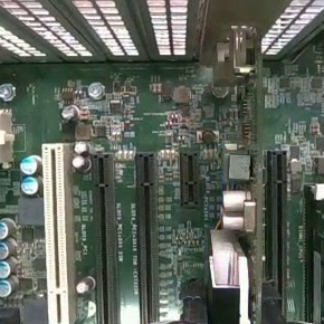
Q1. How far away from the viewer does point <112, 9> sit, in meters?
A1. I'd say 0.130 meters.

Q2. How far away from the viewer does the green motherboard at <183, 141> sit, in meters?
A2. I'd say 0.210 meters.

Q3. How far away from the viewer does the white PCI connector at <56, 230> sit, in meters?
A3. I'd say 0.203 meters.

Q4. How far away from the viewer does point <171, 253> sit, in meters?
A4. I'd say 0.212 meters.

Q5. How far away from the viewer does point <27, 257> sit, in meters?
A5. I'd say 0.214 meters.

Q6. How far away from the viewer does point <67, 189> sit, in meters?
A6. I'd say 0.206 meters.

